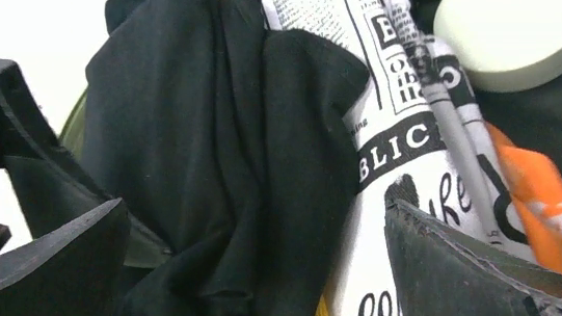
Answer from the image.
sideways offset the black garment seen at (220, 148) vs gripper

Left 1.6 centimetres

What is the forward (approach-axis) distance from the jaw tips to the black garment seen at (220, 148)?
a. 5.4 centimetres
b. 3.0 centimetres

a. 5.4 centimetres

